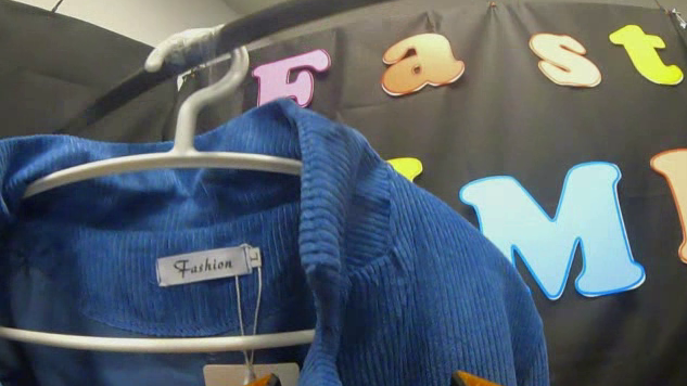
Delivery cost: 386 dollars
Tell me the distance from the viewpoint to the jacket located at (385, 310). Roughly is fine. Its depth is about 144 millimeters.
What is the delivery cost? The delivery cost is 386 dollars.
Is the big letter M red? No, the big letter M is light blue.
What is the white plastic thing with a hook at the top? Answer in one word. Hanger
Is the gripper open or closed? The gripper is open.
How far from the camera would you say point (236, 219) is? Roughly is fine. 175 millimeters or so.
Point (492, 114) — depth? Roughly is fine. Its depth is about 748 millimeters.
